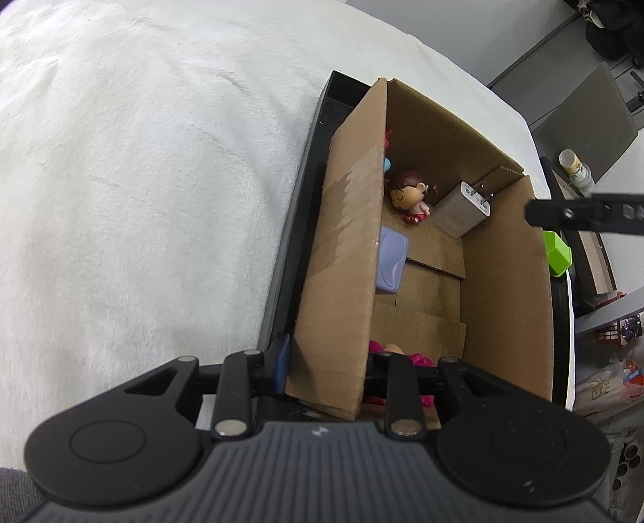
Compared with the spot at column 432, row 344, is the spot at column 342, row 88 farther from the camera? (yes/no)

yes

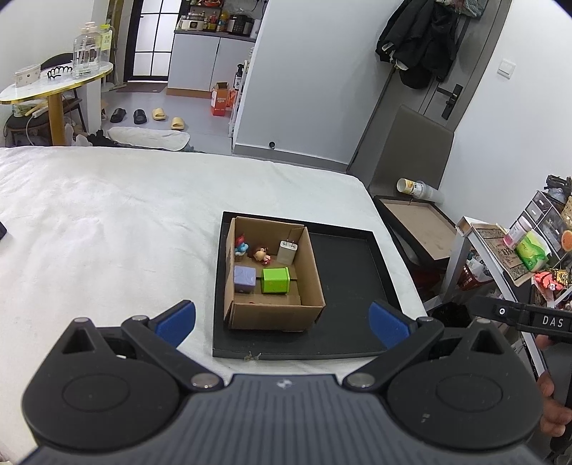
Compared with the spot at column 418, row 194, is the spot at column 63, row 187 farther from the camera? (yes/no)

no

